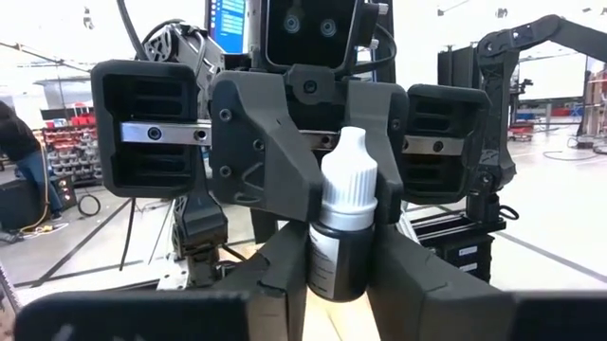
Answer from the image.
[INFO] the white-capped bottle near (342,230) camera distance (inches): 3
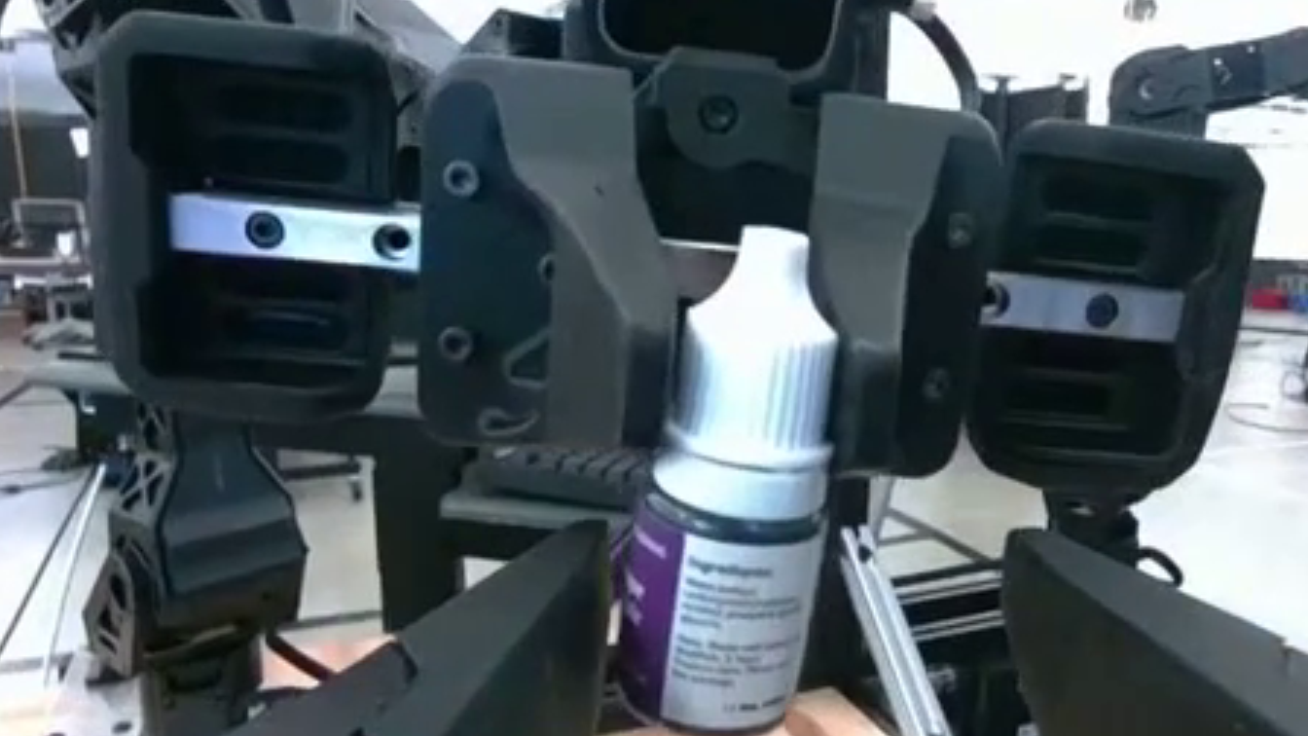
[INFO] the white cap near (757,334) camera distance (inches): 3
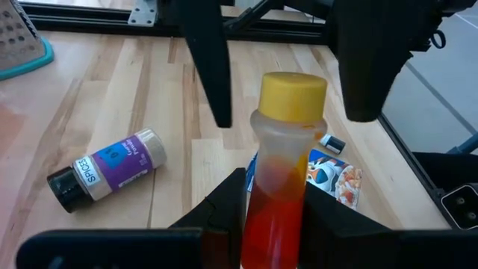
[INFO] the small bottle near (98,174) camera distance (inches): 10
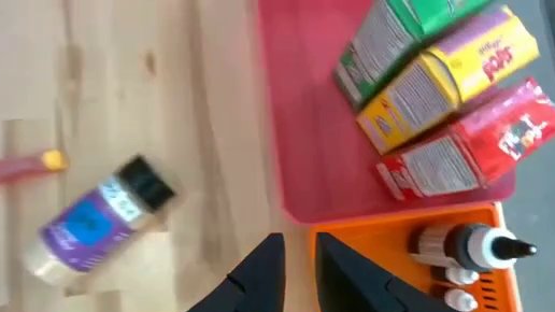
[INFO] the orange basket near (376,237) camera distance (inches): 12
